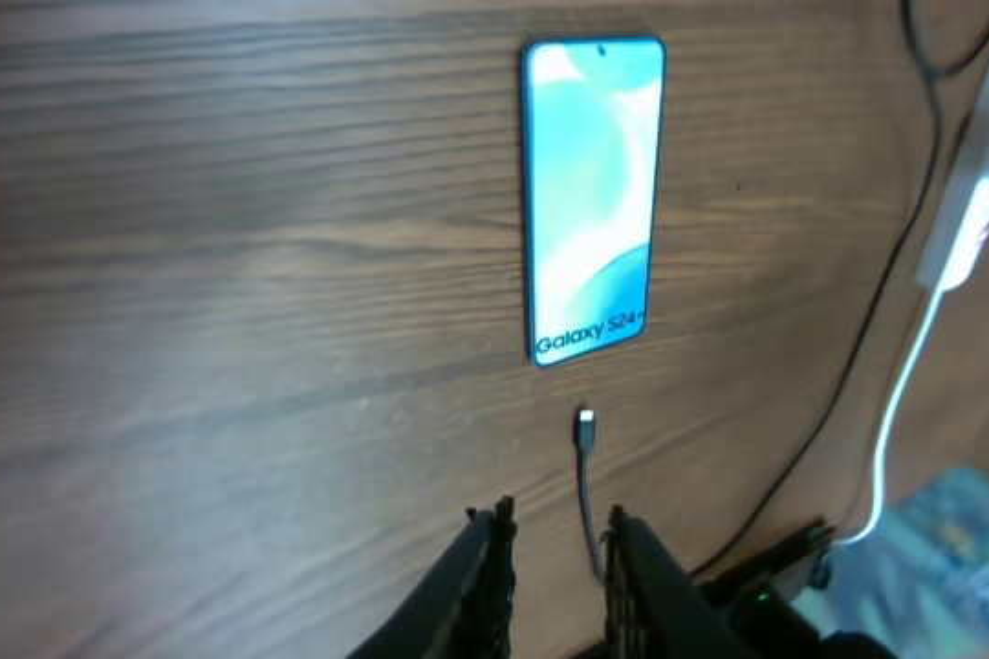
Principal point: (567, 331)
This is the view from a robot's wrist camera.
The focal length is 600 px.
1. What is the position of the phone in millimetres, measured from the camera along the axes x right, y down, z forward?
(13, -110, 260)
